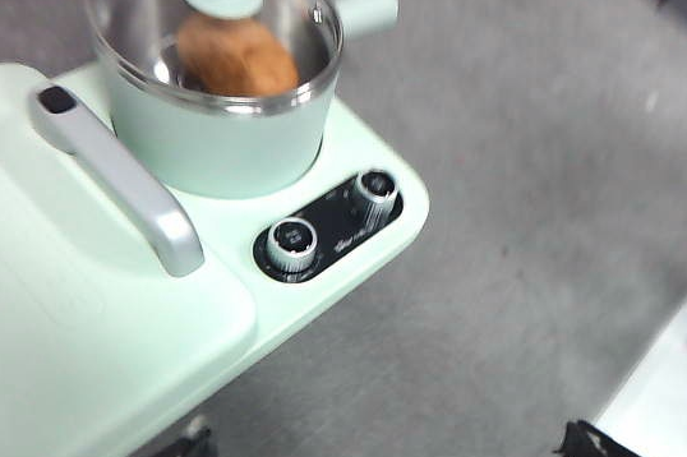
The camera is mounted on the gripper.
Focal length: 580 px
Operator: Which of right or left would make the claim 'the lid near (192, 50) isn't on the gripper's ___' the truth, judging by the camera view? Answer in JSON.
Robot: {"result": "right"}
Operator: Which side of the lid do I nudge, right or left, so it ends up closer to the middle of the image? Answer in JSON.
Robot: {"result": "left"}
